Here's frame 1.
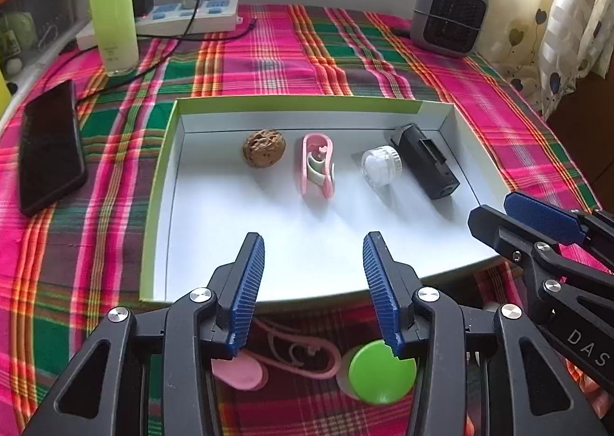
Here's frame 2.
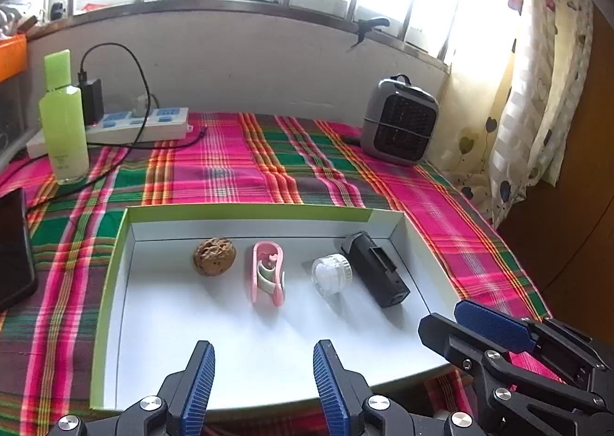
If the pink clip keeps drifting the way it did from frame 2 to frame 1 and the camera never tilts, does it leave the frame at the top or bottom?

top

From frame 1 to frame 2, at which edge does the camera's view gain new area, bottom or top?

top

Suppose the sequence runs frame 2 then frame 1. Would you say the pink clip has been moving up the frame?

yes

